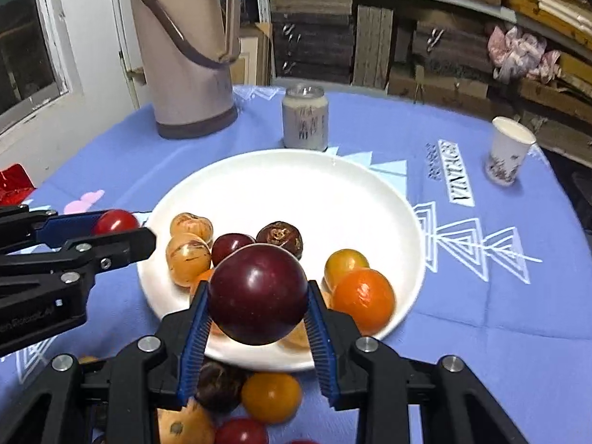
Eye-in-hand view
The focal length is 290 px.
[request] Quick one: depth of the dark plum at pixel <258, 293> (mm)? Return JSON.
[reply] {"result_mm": 97}
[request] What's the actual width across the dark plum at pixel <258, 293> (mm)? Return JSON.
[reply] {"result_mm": 35}
